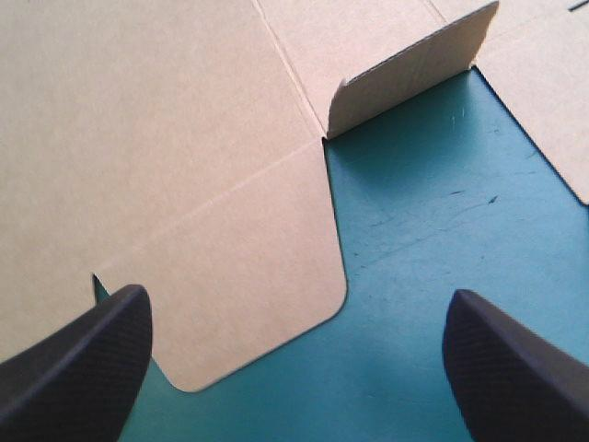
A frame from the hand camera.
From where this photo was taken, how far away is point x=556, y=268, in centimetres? 22.3 cm.
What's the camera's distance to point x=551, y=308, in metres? 0.218 m.
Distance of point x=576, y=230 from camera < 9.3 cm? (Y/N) N.
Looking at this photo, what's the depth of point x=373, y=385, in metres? 0.233 m.
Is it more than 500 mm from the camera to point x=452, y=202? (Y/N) N.
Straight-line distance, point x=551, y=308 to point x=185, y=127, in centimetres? 24.7 cm.
